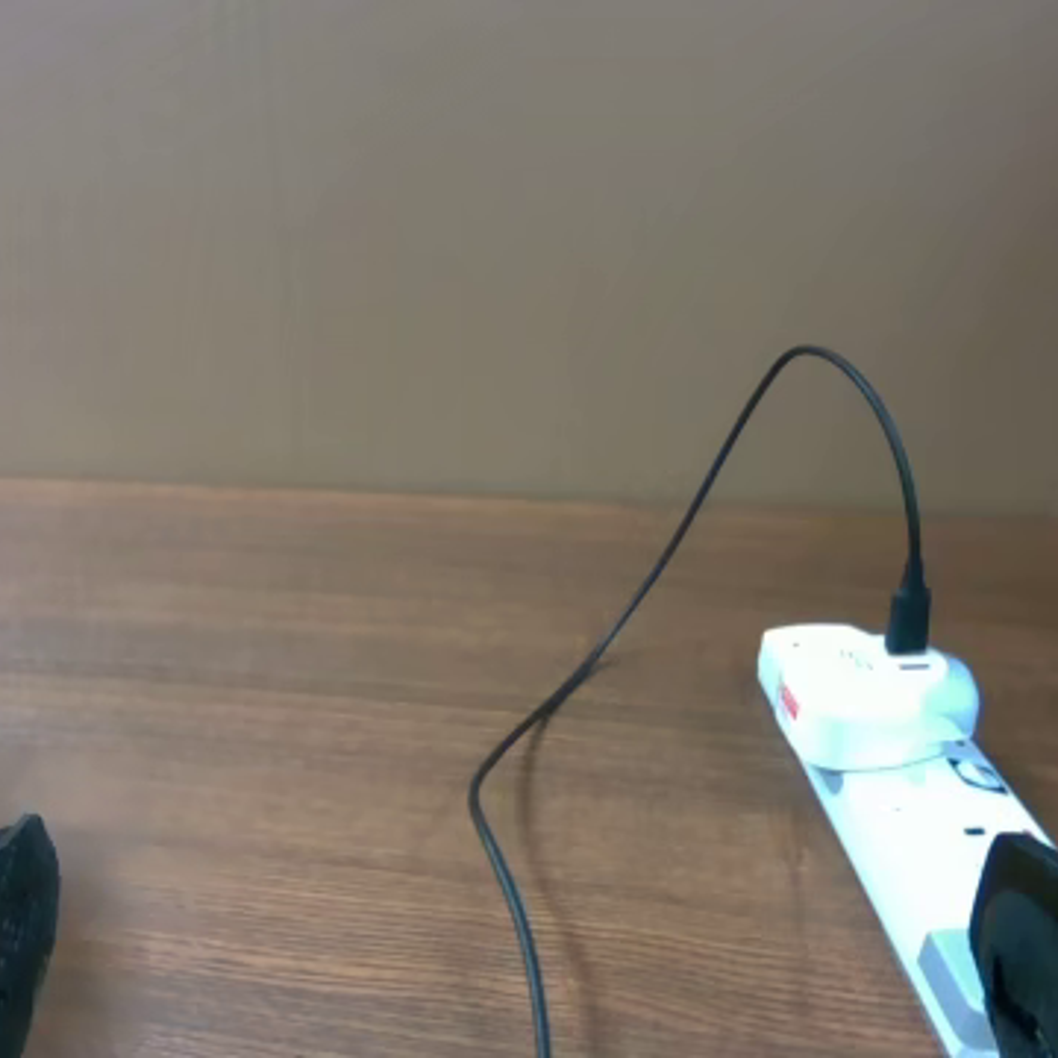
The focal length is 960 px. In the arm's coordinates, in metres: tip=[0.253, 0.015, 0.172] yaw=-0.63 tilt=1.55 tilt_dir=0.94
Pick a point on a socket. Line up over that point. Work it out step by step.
Socket: at (894, 768)
Where the gripper would land: below the image
Error right in the image ≈ 0.139 m
Error up in the image ≈ 0.209 m
Image right, in the arm's axes = (cos(yaw), sin(yaw)) = (cos(-0.63), sin(-0.63)) = (0.808, -0.589)
Image up, in the arm's axes = (-sin(yaw), cos(yaw)) = (0.589, 0.808)
Move = error right * image right + error up * image up = 0.139 * (0.808, -0.589) + 0.209 * (0.589, 0.808) = (0.235, 0.087) m
Goal = tip + move = (0.253, 0.015) + (0.235, 0.087) = (0.488, 0.102) m
Length of the move = sqrt(0.235^2 + 0.087^2) = 0.251 m
Lined up before moving (within 0.02 m)? 0.251 >= 0.02, so no
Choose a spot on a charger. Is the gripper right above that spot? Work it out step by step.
Charger: at (871, 697)
Where the gripper would land: below the image
Error right in the image ≈ 0.128 m
Error up in the image ≈ 0.215 m
Image right, in the arm's axes = (cos(yaw), sin(yaw)) = (cos(-0.63), sin(-0.63)) = (0.808, -0.589)
Image up, in the arm's axes = (-sin(yaw), cos(yaw)) = (0.589, 0.808)
Move = error right * image right + error up * image up = 0.128 * (0.808, -0.589) + 0.215 * (0.589, 0.808) = (0.230, 0.098) m
Goal = tip + move = (0.253, 0.015) + (0.230, 0.098) = (0.483, 0.113) m
Length of the move = sqrt(0.230^2 + 0.098^2) = 0.250 m
Lined up (within 0.02 m)? 0.250 >= 0.02, so no
